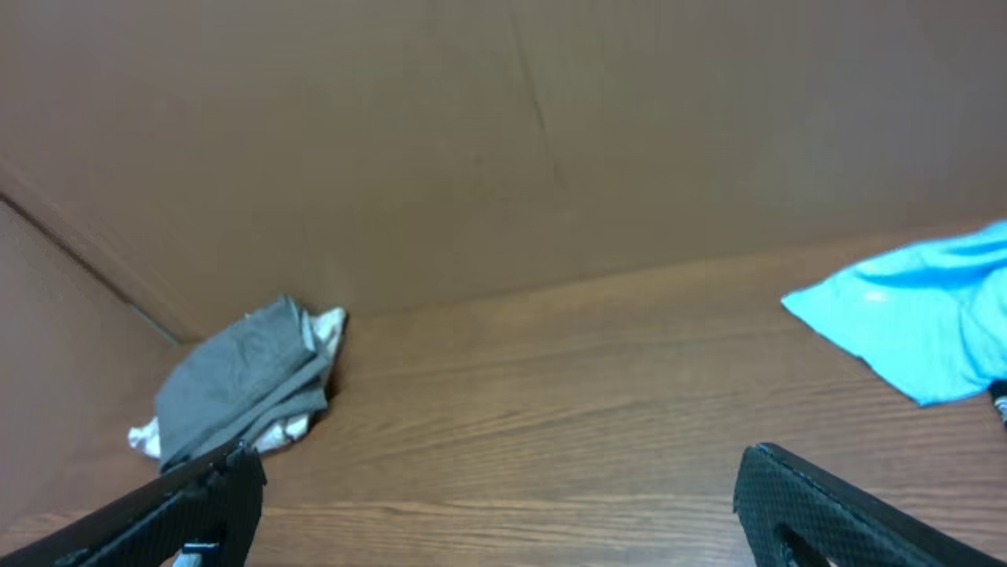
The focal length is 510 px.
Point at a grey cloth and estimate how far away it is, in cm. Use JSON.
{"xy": [246, 383], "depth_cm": 77.6}
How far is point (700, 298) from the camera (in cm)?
71.0
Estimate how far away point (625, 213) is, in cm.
73.6
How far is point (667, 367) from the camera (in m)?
0.637
